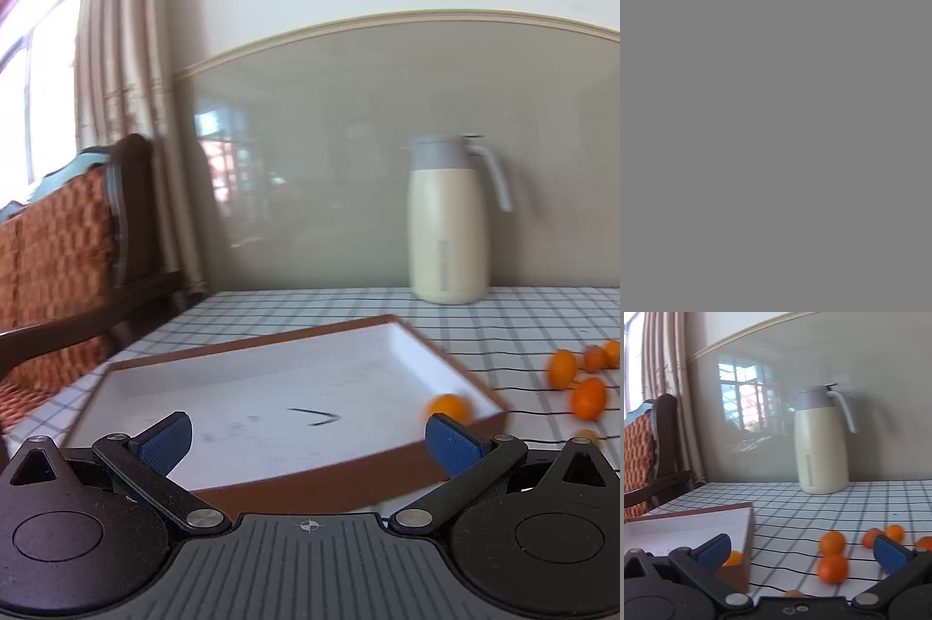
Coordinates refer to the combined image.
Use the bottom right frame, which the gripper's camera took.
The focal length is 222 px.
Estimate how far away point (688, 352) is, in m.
0.773
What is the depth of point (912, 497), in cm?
46.6
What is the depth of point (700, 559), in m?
0.092
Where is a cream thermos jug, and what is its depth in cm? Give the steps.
Location: (821, 446)
Opposite edges: (822, 385), (827, 494)
Apparent size = sqrt((827 - 822)**2 + (494 - 385)**2) = 109 px
True size ~ 27.4 cm
Depth = focal length * true size / apparent size = 222 * 27.4 / 109 = 55.8 cm
